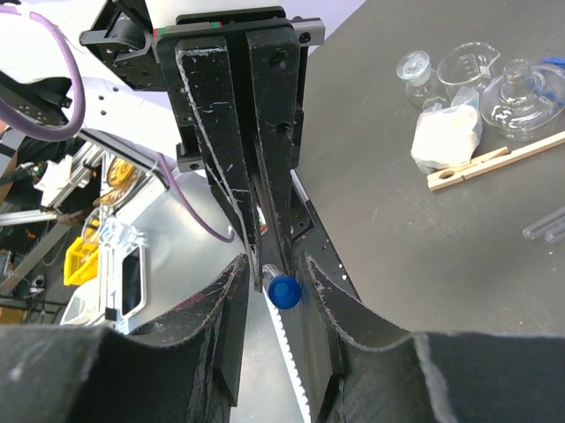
Camera distance of the point at (x=442, y=48)?
A. 23.7 centimeters
B. 49.7 centimeters
B
Which of the point at (x=165, y=171) and the point at (x=82, y=40) is at the greater distance from the camera?
A. the point at (x=165, y=171)
B. the point at (x=82, y=40)
A
What's the distance to the point at (x=112, y=204) from the camera position?
A. 94.7 centimeters
B. 162.5 centimeters
A
